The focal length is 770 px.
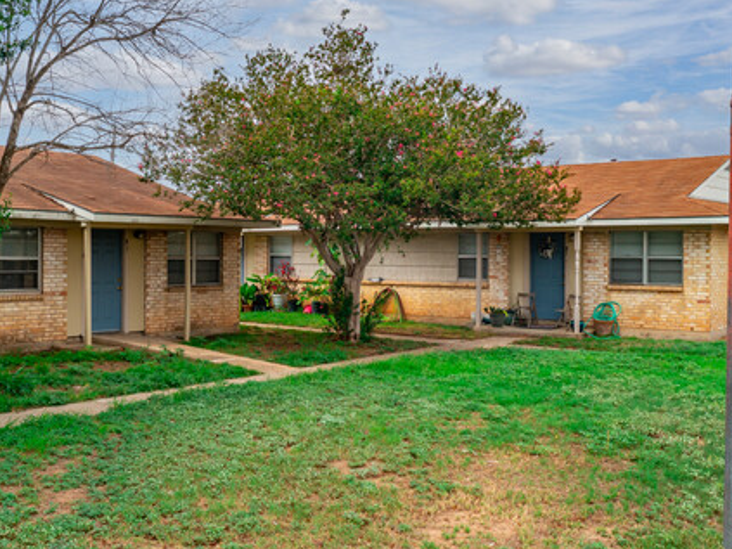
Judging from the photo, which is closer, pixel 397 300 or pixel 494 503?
pixel 494 503

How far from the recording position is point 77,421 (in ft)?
26.6

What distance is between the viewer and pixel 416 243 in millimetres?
20950

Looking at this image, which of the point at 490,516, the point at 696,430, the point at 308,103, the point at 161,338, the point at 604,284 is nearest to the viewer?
the point at 490,516

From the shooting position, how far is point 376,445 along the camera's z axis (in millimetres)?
7376

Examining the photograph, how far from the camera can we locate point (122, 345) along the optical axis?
45.9 feet

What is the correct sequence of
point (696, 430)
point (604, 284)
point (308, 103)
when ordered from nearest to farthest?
1. point (696, 430)
2. point (308, 103)
3. point (604, 284)

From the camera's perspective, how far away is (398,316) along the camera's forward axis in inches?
829

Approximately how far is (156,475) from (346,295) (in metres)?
9.35

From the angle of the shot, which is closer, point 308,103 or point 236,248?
point 308,103

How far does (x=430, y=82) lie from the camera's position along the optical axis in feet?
47.4

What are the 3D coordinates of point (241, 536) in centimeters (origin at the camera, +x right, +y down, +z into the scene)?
(-85, 177, 522)

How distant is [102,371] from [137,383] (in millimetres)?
1217

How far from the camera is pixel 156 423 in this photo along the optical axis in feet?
27.1

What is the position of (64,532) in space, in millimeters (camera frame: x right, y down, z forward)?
(-2029, 1738, 5104)

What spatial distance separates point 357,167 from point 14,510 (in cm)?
940

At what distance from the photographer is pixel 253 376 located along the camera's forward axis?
455 inches

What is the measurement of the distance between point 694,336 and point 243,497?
13560 mm

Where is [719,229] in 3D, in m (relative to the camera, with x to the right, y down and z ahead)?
(7.41, -0.95, 16.84)

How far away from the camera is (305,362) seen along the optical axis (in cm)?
1309

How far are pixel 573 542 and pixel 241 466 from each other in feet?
9.18

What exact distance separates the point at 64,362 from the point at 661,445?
885cm

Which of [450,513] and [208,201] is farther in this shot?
[208,201]
